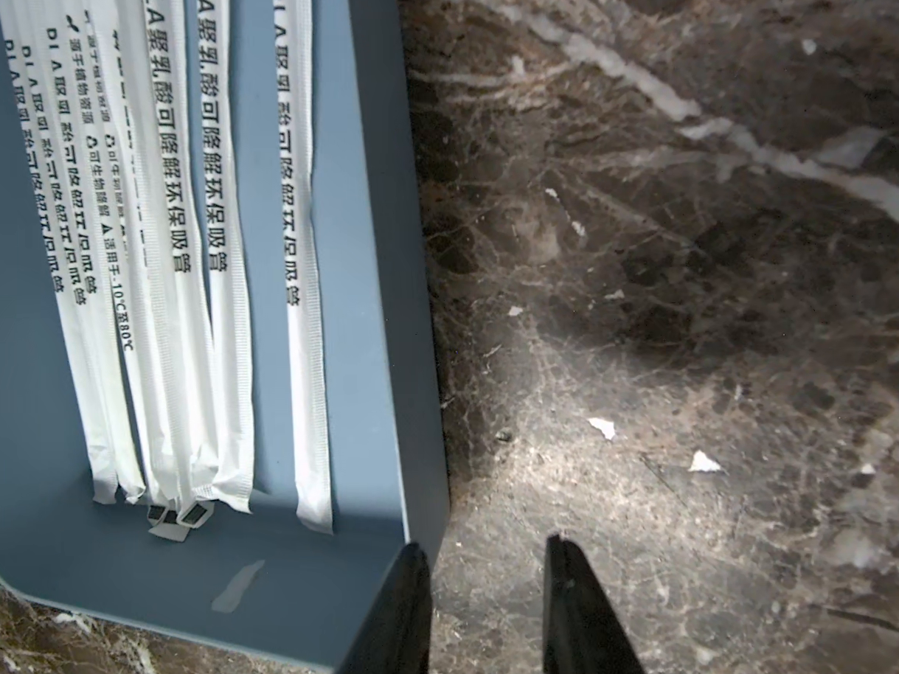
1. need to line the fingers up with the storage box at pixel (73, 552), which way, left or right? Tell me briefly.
Left, that's it.
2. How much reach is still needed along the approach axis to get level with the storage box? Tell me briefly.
2.6in or so.
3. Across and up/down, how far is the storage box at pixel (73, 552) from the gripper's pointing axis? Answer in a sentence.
You'd move 6.4in to the left and 3.5in down.
